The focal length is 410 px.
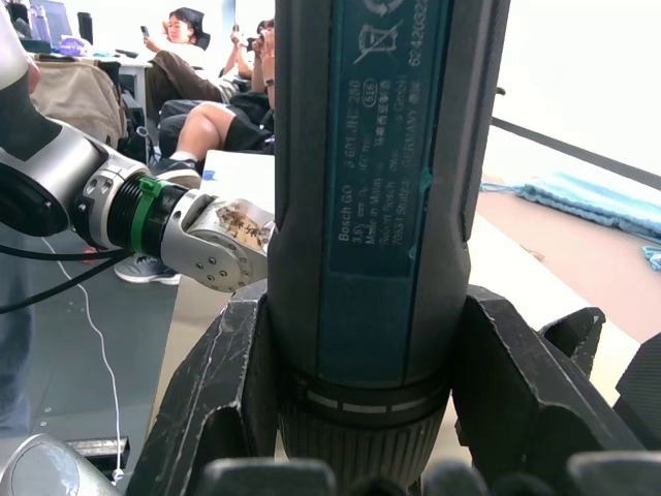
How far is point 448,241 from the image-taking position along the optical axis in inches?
2.52

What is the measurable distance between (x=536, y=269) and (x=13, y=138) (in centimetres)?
48.5

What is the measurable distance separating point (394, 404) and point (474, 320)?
2.1cm

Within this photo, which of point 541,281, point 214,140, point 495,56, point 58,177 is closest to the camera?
point 495,56

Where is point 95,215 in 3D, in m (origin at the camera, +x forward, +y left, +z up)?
(0.270, 0.159, 0.023)

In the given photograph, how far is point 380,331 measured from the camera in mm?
67

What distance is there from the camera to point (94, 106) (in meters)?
1.145

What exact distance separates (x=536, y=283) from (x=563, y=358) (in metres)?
0.403

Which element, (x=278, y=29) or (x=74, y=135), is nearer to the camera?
(x=278, y=29)

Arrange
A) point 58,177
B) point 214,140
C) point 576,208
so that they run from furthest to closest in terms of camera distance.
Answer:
point 214,140 > point 576,208 > point 58,177

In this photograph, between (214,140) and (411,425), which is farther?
(214,140)

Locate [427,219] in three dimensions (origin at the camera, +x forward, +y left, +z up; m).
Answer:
(0.062, -0.014, 0.005)

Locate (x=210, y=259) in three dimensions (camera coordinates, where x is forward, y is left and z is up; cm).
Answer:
(27.3, 8.2, -0.7)

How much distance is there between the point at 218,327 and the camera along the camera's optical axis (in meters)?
0.070

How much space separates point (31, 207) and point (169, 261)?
0.094 metres

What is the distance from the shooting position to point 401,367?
7.1 centimetres

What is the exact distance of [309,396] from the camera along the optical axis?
0.076 meters

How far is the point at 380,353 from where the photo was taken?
69 millimetres

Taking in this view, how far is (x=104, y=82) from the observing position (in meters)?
1.167

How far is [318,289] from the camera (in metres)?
0.067

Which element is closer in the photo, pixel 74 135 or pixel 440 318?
pixel 440 318

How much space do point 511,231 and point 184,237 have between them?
1.442 ft

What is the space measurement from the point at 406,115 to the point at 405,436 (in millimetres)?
58
